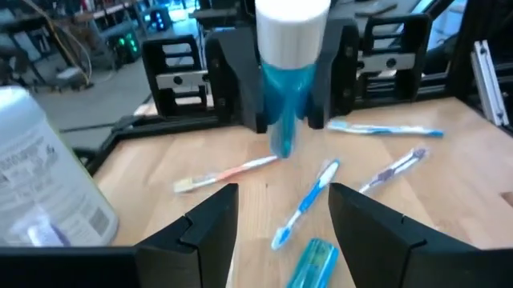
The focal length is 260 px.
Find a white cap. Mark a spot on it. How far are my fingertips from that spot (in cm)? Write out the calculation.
Where the fingertips would meet: at (282, 192), depth ≈ 11.0 cm
White cap: at (291, 19), depth ≈ 7.3 cm
Ahead = object depth - fingertip depth = 7.3 - 11.0 = -3.7 cm
Right of the fingertips ≈ -0.1 cm
Down from the fingertips ≈ -5.5 cm
Distance = sqrt(ahead^2 + right^2 + down^2) = sqrt((-3.7)^2 + (-0.1)^2 + (-5.5)^2) = 6.6 cm
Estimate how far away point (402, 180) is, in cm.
36.3
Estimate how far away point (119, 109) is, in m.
2.872
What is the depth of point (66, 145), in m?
0.306
